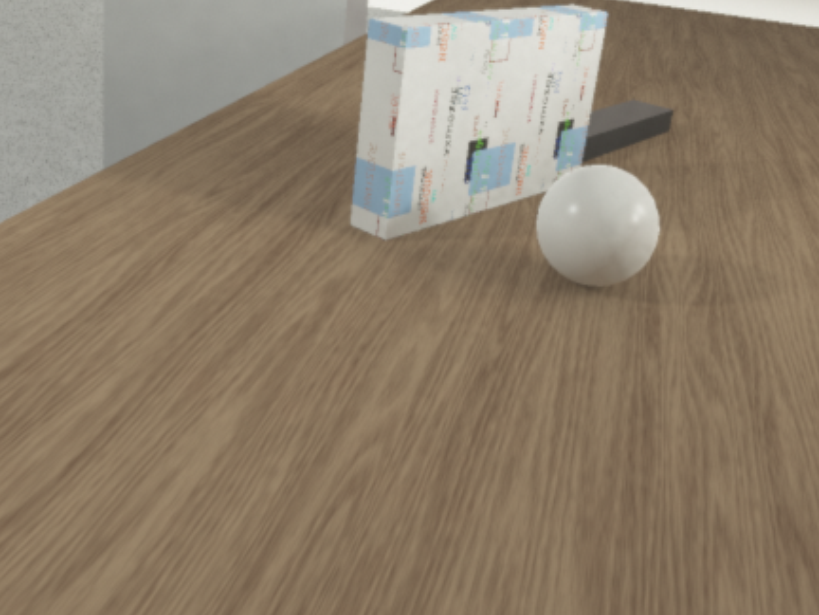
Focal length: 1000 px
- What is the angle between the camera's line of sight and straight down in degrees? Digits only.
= 65
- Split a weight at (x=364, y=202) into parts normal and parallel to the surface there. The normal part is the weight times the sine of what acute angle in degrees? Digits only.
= 0
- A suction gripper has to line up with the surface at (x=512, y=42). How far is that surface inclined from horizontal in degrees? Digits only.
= 90
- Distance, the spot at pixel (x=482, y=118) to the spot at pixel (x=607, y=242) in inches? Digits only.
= 5
